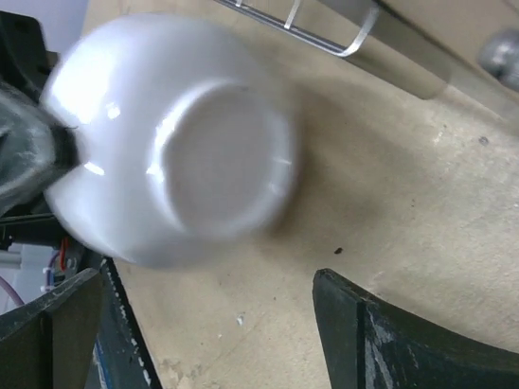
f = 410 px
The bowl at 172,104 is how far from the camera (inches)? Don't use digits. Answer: five inches
